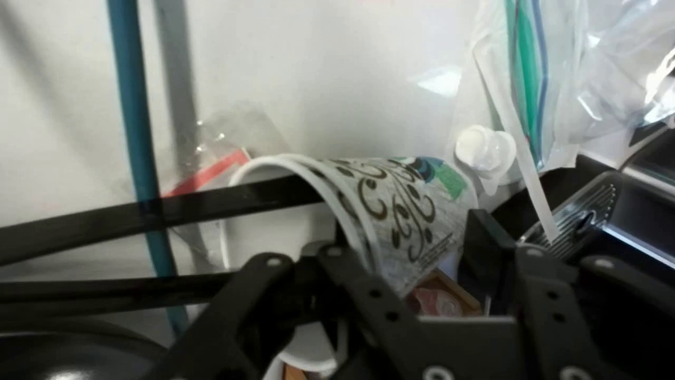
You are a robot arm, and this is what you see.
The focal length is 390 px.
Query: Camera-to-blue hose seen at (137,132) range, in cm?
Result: 13.1
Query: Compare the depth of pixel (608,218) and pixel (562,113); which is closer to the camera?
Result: pixel (562,113)
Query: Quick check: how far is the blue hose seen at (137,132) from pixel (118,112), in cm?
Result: 2.6
